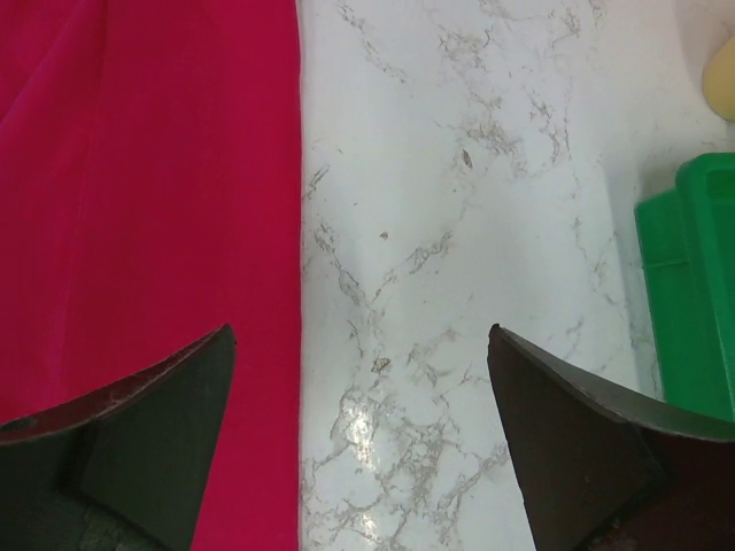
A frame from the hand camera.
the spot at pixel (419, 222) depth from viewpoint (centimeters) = 30
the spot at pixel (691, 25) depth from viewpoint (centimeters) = 36
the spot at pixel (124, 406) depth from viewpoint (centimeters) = 8
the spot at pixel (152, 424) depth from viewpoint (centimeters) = 9
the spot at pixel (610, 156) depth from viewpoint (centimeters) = 33
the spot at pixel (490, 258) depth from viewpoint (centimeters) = 30
